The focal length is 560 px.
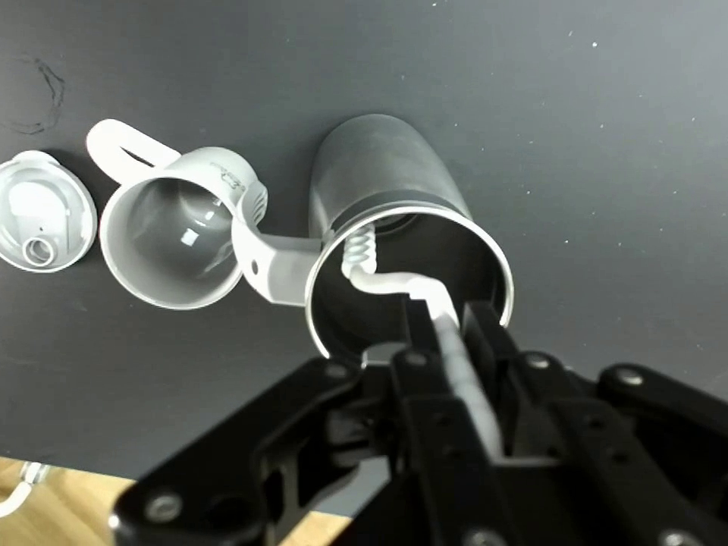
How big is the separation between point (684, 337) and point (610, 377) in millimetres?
457

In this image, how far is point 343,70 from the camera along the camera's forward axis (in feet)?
1.334

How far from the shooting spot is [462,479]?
3.22 inches

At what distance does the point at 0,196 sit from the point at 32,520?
4.655 ft

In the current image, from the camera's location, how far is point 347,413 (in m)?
0.116

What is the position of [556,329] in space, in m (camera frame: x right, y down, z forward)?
(0.172, 0.050, 0.501)

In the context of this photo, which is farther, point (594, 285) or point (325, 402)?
point (594, 285)

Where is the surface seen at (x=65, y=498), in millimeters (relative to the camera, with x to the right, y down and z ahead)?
(-790, 598, 1448)

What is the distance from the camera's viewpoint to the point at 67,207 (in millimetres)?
421

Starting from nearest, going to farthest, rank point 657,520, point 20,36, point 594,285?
point 657,520 → point 20,36 → point 594,285

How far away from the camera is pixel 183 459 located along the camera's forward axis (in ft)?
0.301

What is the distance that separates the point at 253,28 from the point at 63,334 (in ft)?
0.996

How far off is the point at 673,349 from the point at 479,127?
28.0 cm

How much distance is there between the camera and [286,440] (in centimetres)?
9.9

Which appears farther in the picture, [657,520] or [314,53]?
[314,53]

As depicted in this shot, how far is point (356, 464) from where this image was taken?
0.405 feet

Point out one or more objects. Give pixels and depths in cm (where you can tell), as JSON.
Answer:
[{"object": "dark desk", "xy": [655, 227], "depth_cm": 46.8}, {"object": "white mug", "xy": [171, 227], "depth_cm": 37.7}, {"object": "utensil", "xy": [434, 294]}, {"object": "steel jug", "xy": [383, 164]}, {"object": "lid", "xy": [36, 208], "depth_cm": 42.0}]

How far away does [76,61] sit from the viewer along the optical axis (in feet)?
1.293
